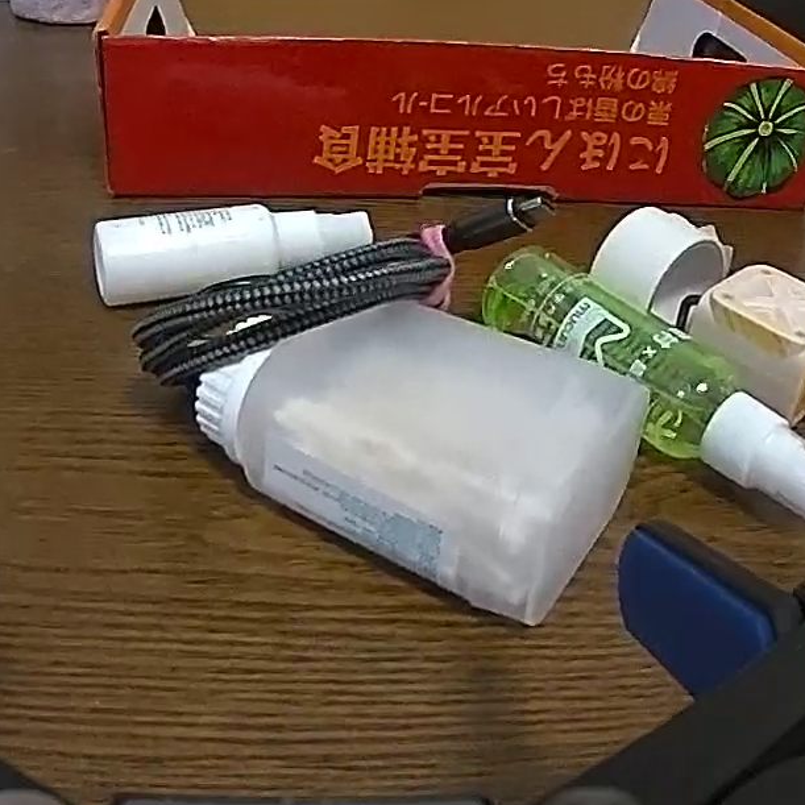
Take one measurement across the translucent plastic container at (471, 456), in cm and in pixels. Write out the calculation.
Actual size ≈ 6.2 cm
Opposite edges: (359, 544), (470, 323)
Apparent size = √((470 − 359)² + (544 − 323)²) = 247 px
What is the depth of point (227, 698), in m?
0.20
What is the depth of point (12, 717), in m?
0.19
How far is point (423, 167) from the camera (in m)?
0.41
